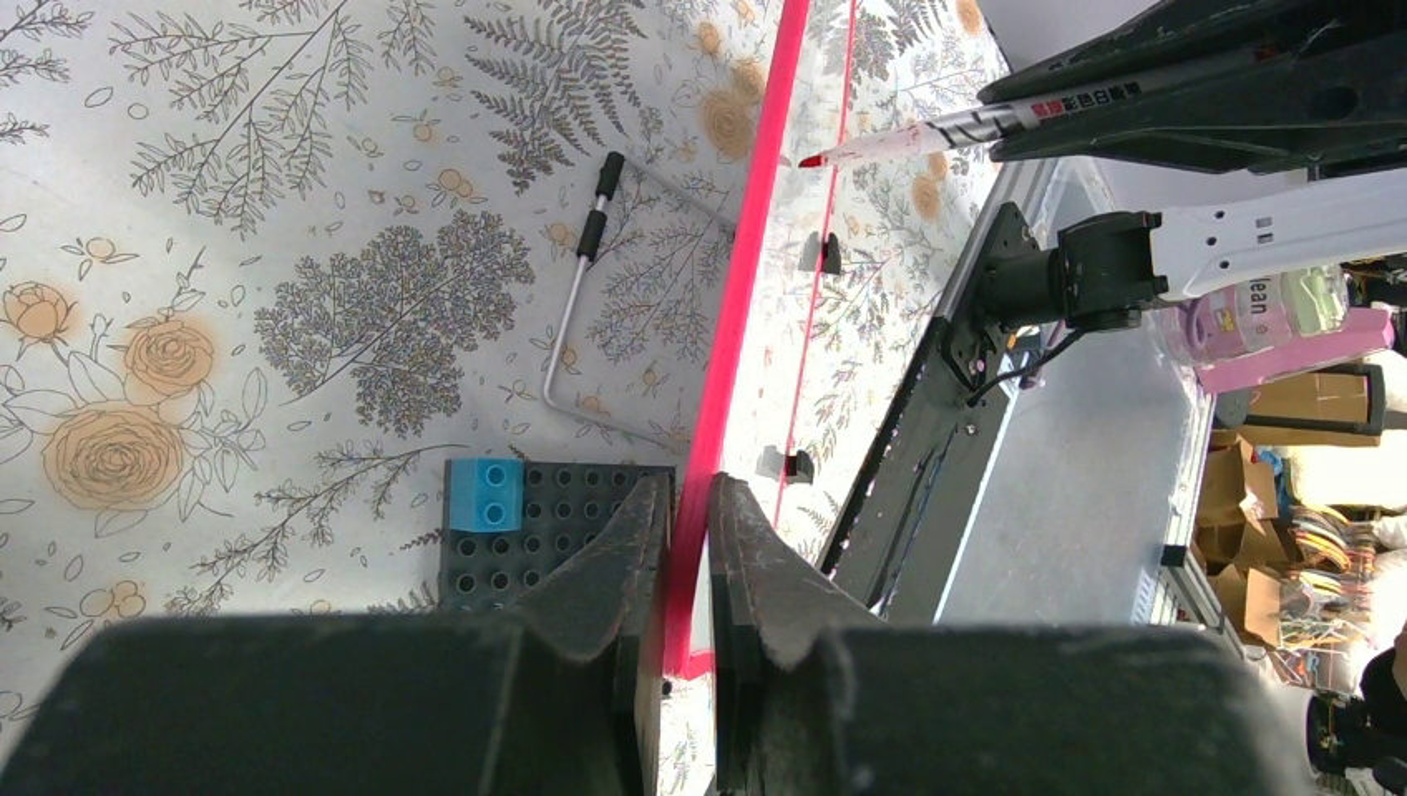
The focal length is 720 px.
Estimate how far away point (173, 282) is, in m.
0.271
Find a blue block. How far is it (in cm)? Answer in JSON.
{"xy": [483, 493], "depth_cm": 31.6}
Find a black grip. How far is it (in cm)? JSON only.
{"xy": [591, 234], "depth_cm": 38.5}
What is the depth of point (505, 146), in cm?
36.2
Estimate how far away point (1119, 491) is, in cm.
80.1
